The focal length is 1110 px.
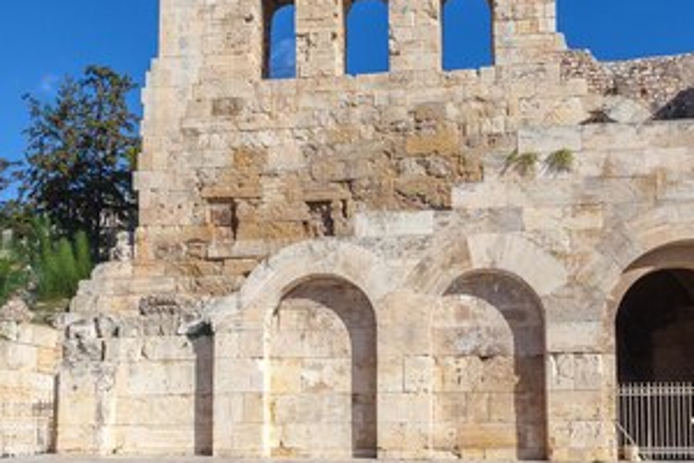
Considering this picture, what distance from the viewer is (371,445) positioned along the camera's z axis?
56.1 feet

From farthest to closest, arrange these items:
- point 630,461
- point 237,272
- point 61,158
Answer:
point 61,158 > point 237,272 > point 630,461

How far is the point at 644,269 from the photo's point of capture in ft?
55.3

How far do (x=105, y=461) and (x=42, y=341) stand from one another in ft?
14.8

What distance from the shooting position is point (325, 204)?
21.3 metres

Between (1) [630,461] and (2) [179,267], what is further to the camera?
(2) [179,267]

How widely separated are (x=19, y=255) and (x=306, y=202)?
61.6 feet

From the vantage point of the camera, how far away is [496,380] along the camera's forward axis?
16.8 meters

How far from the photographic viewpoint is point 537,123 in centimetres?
2089

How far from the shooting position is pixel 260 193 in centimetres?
2141

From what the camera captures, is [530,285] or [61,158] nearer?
[530,285]

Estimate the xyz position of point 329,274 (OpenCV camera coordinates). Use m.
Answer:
(-0.27, 0.64, 16.96)

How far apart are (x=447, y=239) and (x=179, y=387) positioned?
4832mm

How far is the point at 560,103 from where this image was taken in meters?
20.8

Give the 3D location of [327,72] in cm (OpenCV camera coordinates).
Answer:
(-39, -312, 2162)

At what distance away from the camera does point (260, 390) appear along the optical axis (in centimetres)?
1696

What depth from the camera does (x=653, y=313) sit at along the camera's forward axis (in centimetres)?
2227

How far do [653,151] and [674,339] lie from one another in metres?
6.16

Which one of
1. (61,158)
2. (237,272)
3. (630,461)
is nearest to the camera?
(630,461)

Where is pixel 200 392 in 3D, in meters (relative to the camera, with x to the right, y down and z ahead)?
(-2.32, 2.52, 17.55)

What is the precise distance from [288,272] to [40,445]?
5111 millimetres

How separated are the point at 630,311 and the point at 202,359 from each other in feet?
30.9
